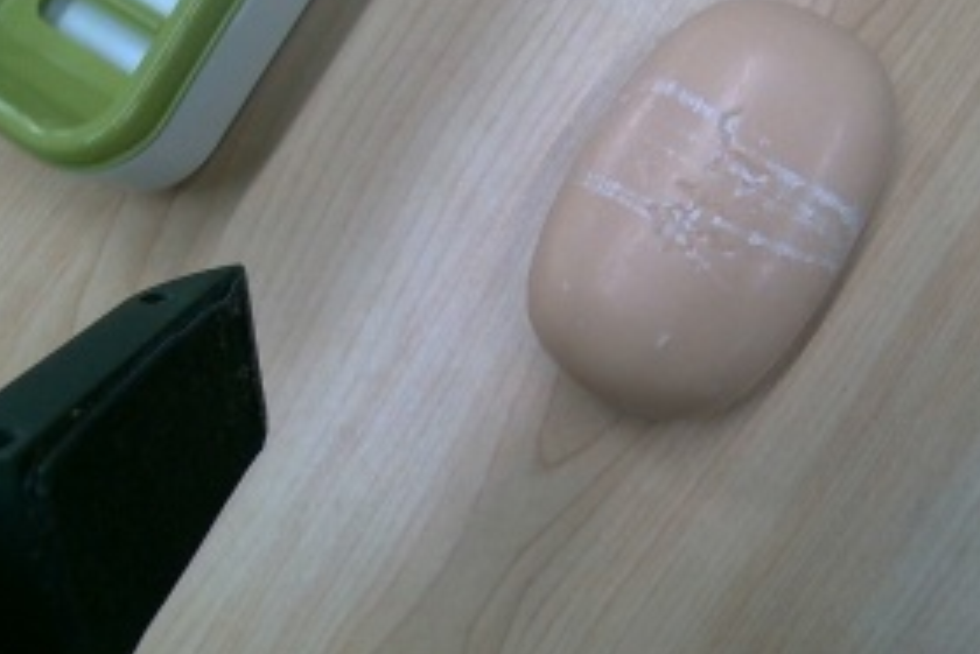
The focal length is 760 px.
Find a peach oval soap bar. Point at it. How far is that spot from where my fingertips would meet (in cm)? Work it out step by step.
Where the fingertips would meet: at (625, 323), depth ≈ 11.2 cm
Peach oval soap bar: at (719, 194), depth ≈ 14.8 cm
Ahead = object depth − fingertip depth = 14.8 − 11.2 = 3.6 cm
Right of the fingertips ≈ 2.2 cm
Down from the fingertips ≈ -2.3 cm
Distance = √(ahead² + right² + down²) = √(3.6² + 2.2² + (-2.3)²) = 4.8 cm
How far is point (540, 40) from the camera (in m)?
0.19
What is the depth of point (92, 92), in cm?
19.1
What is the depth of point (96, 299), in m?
0.20
